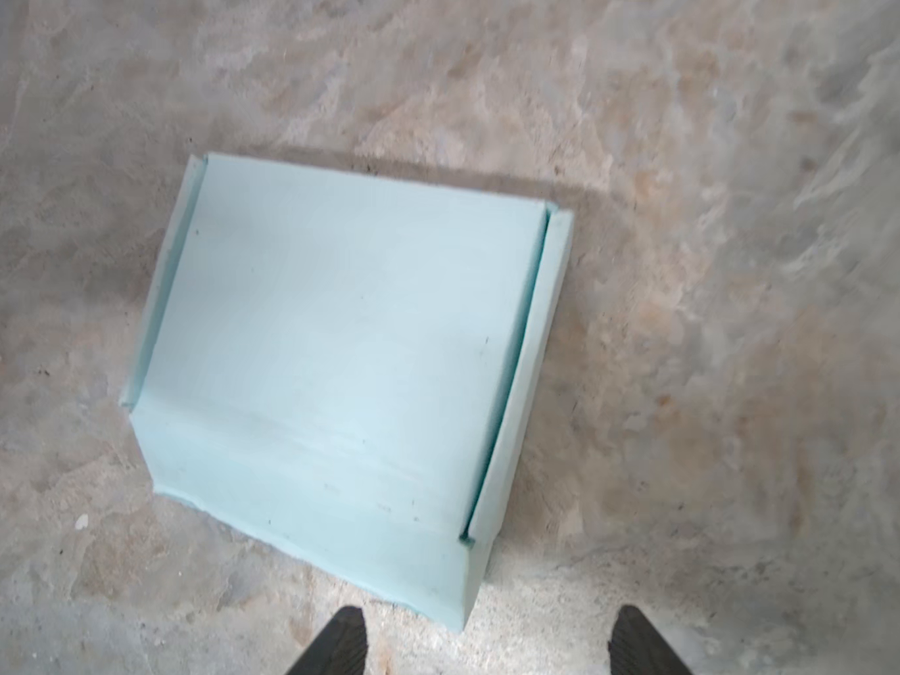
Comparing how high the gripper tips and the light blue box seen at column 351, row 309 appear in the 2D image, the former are lower.
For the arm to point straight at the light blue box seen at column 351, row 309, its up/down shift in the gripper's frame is 3.8 cm up.
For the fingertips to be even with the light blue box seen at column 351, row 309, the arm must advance 8.8 cm.
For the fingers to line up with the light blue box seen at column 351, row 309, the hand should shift 4.3 cm to the left.
